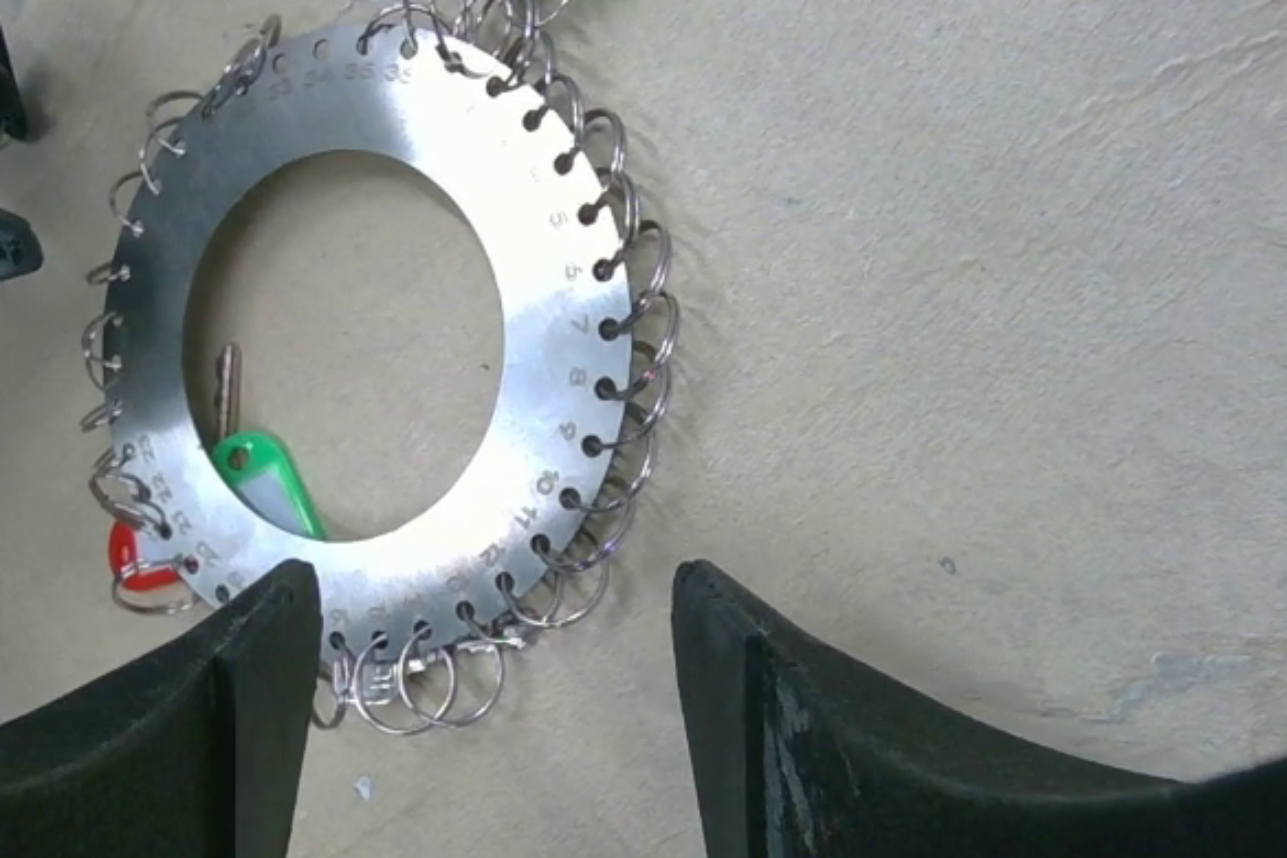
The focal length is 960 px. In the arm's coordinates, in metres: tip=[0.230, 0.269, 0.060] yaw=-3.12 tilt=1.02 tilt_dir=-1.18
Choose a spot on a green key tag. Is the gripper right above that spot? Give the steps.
Green key tag: pixel (251, 460)
Spot straight below the gripper: (621, 561)
Offset right in the image ≈ -0.094 m
Offset up in the image ≈ 0.022 m
Image right, in the arm's axes = (cos(yaw), sin(yaw)) = (cos(-3.12), sin(-3.12)) = (-1.000, -0.022)
Image up, in the arm's axes = (-sin(yaw), cos(yaw)) = (0.022, -1.000)
Move = offset right × image right + offset up × image up = -0.094 × (-1.000, -0.022) + 0.022 × (0.022, -1.000) = (0.094, -0.020) m
New position = tip + move = (0.230, 0.269) + (0.094, -0.020) = (0.324, 0.249) m
Distance to move = √(0.094² + (-0.020)²) = 0.096 m
Lined up (within 0.02 m)? 0.096 ≥ 0.02, so no
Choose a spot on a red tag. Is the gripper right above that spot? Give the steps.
Red tag: pixel (128, 537)
Spot straight below the gripper: (621, 561)
Offset right in the image ≈ -0.144 m
Offset up in the image ≈ 0.002 m
Image right, in the arm's axes = (cos(yaw), sin(yaw)) = (cos(-3.12), sin(-3.12)) = (-1.000, -0.022)
Image up, in the arm's axes = (-sin(yaw), cos(yaw)) = (0.022, -1.000)
Move = offset right × image right + offset up × image up = -0.144 × (-1.000, -0.022) + 0.002 × (0.022, -1.000) = (0.144, 0.001) m
New position = tip + move = (0.230, 0.269) + (0.144, 0.001) = (0.374, 0.270) m
Distance to move = √(0.144² + 0.001²) = 0.144 m
Lined up (within 0.02 m)? 0.144 ≥ 0.02, so no
